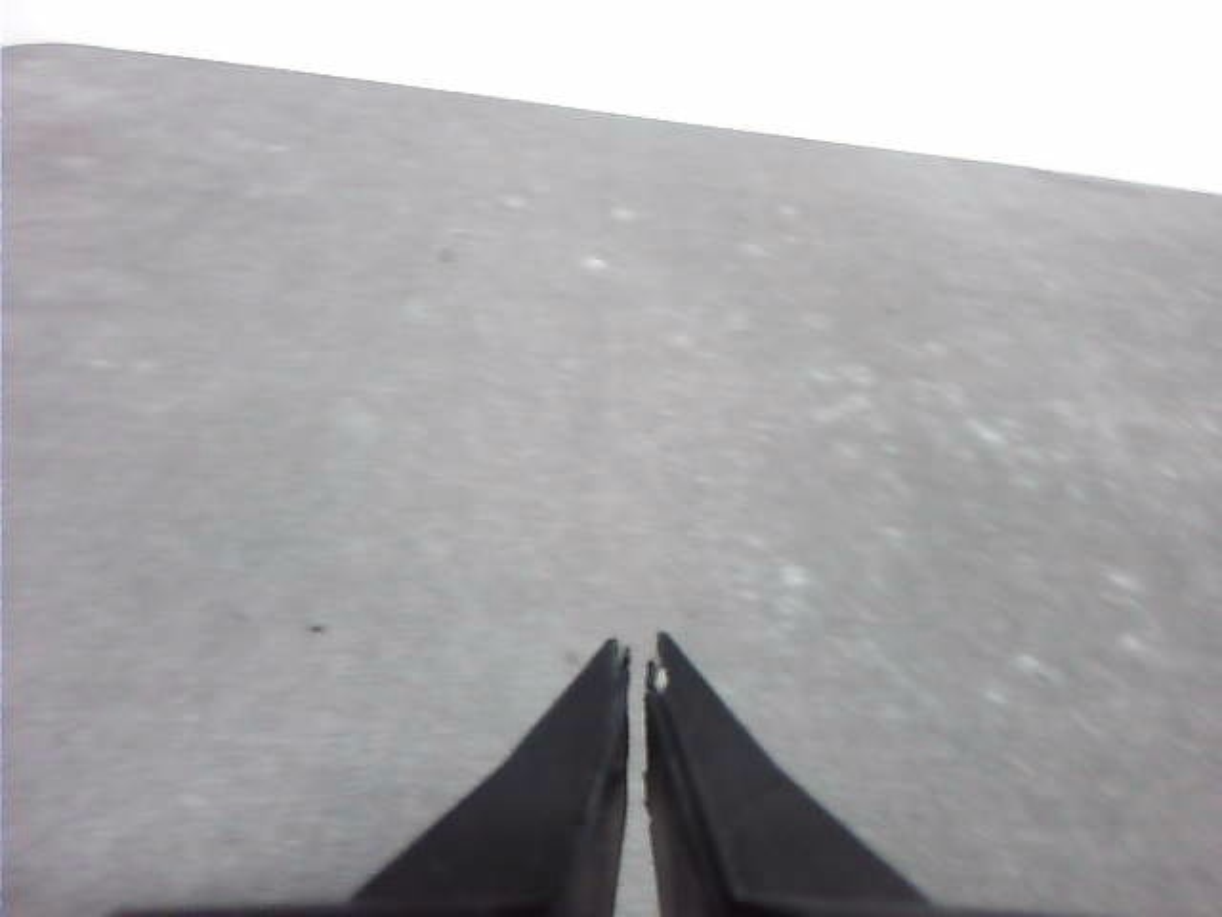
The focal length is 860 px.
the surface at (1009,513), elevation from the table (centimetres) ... 0.0
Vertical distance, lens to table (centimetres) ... 20.4
